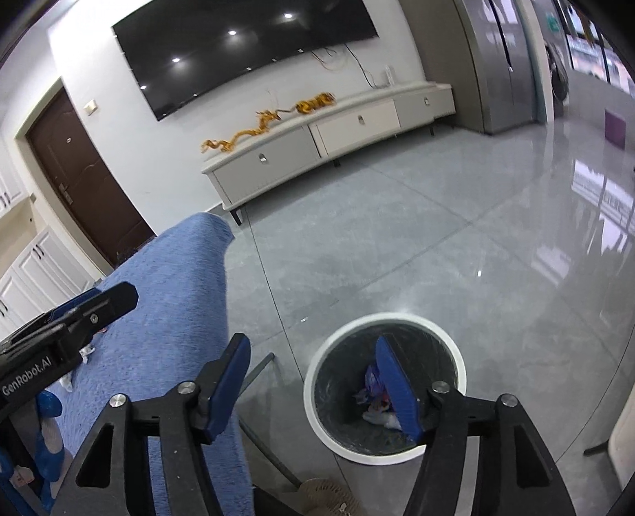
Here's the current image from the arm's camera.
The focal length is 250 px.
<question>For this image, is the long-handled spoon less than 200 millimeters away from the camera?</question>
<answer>Not in view.</answer>
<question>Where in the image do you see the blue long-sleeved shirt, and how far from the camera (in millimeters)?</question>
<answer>No blue long-sleeved shirt in view.</answer>
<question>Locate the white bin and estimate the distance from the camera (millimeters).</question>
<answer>x=457, y=368, 299 millimeters</answer>
